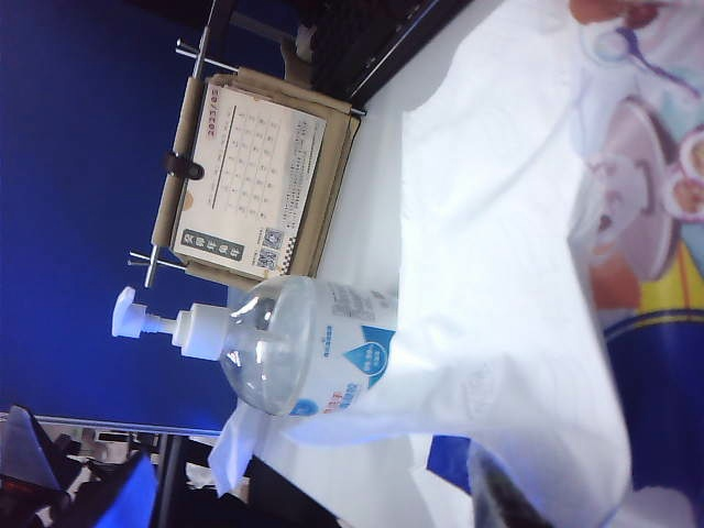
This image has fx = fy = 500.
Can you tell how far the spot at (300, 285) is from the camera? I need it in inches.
~11.7 in.
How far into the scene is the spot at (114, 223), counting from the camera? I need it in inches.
~24.7 in.
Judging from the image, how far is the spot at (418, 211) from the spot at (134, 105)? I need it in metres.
~0.503 m.
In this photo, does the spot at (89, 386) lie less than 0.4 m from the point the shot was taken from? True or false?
False.
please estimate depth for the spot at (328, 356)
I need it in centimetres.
~27.7 cm.
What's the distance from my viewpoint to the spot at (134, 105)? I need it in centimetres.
~64.7 cm.
